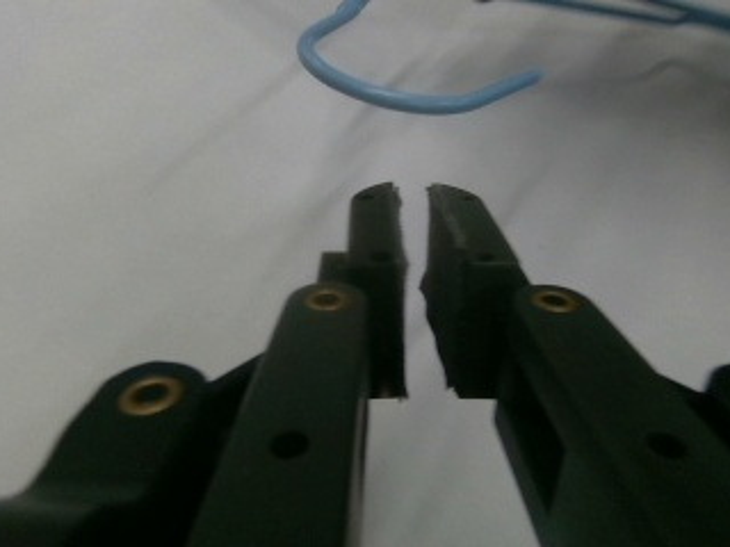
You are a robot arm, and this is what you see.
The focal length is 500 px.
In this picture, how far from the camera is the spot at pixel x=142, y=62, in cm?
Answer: 19.3 centimeters
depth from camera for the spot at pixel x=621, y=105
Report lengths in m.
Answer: 0.209 meters
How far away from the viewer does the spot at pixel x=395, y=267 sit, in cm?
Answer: 8.7 centimeters
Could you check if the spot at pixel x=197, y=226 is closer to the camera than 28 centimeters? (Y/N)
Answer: Y
